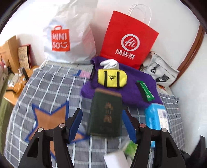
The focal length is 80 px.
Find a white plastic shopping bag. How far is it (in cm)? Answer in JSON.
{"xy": [69, 36], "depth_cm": 20.1}
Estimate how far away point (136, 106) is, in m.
0.272
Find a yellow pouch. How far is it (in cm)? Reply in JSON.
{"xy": [111, 78], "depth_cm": 28.7}
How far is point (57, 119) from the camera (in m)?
0.185
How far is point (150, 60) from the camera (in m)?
0.369
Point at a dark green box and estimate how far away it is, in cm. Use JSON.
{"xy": [106, 113], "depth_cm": 17.4}
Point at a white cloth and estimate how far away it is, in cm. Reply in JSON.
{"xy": [110, 64], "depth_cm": 32.7}
